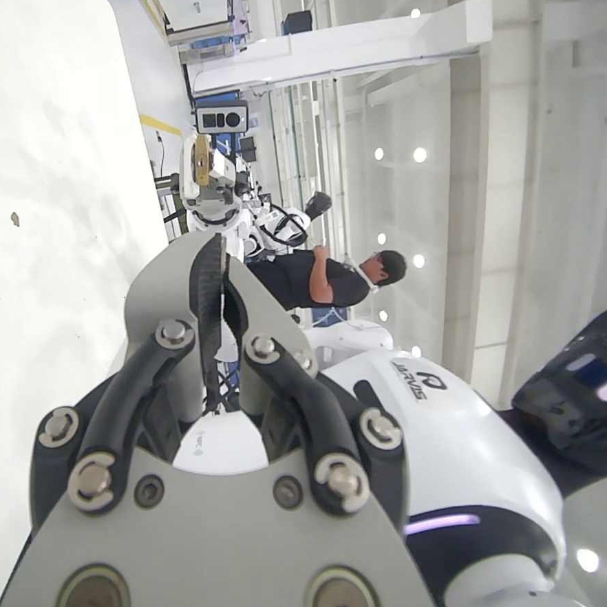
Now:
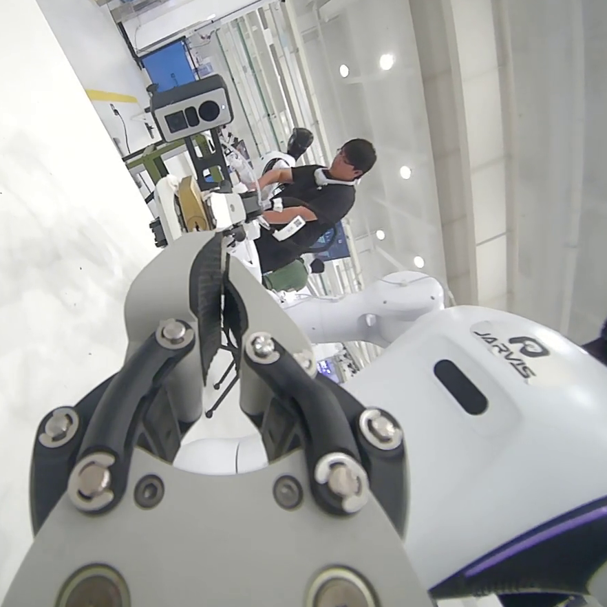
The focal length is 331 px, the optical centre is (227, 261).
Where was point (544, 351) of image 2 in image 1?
[443, 386]
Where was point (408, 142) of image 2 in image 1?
[426, 233]
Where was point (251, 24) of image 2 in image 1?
[302, 93]
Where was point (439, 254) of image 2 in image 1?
[437, 349]
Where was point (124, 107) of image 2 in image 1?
[168, 136]
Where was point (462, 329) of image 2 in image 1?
[384, 360]
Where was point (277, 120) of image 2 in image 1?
[306, 183]
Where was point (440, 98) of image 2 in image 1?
[462, 197]
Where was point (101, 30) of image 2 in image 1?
[166, 67]
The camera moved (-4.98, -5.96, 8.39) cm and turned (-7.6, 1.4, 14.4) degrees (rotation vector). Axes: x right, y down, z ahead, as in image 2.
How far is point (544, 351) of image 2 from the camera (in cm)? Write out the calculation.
Match in image 1: (443, 386)
Lens distortion: too large to triangulate
Depth ≈ 31.0 cm
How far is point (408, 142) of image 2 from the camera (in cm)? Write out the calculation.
Match in image 1: (426, 233)
Lens distortion: small
With the camera's turn undone = (426, 233) rotated by (7.6, -1.4, -14.4) degrees = (402, 140)
Parallax in x = 402 − 408 = -6 px, too small to triangulate
Depth ≈ 435.7 cm
